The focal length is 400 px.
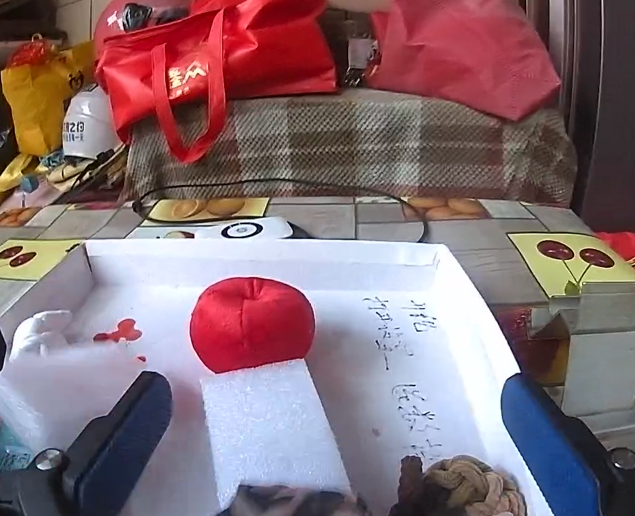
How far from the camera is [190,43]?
53.0 centimetres

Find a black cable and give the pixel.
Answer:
(279, 181)

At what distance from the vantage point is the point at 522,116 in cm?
45.3

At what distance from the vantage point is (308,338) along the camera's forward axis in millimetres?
205

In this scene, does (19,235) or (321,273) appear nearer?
(321,273)

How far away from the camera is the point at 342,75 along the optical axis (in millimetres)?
669

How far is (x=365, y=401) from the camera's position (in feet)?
0.654

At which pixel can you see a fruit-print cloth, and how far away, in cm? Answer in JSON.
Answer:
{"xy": [555, 230], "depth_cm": 37.5}

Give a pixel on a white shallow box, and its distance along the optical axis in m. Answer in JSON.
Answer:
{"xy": [458, 275], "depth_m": 0.244}

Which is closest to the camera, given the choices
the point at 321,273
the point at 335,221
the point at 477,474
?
the point at 477,474

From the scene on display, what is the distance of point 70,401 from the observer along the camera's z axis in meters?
0.148

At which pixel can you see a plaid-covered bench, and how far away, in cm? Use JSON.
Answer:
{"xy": [353, 147], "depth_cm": 55.8}

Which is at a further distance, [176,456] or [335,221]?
[335,221]

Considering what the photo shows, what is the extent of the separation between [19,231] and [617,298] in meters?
0.649

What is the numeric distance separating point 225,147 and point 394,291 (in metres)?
0.406

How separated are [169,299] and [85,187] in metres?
0.509

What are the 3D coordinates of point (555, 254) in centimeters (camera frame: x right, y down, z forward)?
(22.7, -0.4, 33.1)

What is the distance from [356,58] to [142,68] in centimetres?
37.7

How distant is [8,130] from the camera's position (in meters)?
0.669

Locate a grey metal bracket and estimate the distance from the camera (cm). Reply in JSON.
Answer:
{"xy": [602, 338], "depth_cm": 17.0}

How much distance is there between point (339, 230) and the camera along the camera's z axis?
0.405 m

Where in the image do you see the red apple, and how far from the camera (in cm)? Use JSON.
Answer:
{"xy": [251, 322], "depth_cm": 18.9}

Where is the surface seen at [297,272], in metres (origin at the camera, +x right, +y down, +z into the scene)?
(-0.014, 0.010, 0.286)
